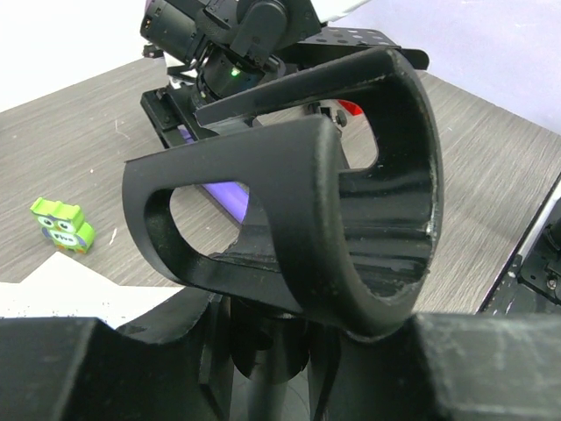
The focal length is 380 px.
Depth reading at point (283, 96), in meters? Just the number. 0.083
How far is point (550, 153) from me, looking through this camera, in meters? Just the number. 0.637
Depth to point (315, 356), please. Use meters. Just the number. 0.098
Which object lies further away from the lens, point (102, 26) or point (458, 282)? point (102, 26)
